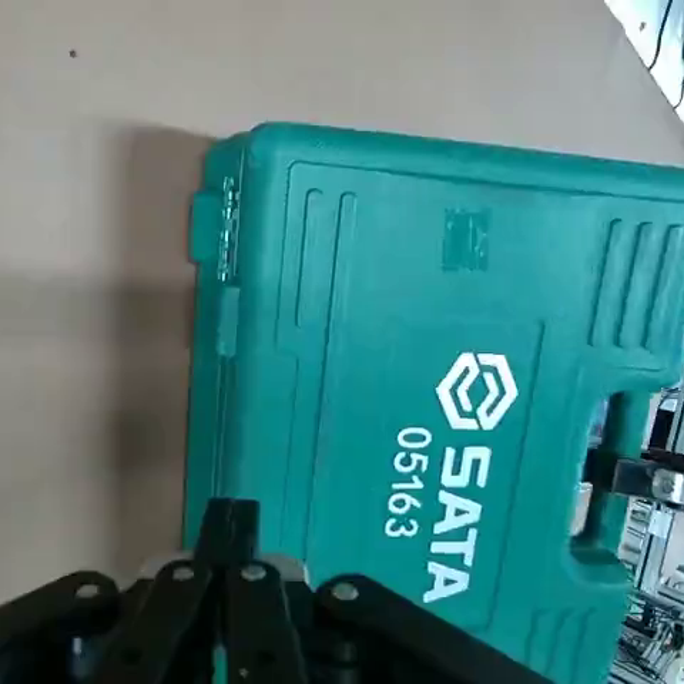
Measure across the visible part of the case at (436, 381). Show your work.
Physical size ≈ 25.5 cm
Edge pixels: (195, 325), (643, 429)
Size in the image = √((643 - 195)² + (429 - 325)²) = 460 px
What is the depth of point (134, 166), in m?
0.28
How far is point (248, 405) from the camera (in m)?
0.22
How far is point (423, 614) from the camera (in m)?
0.10
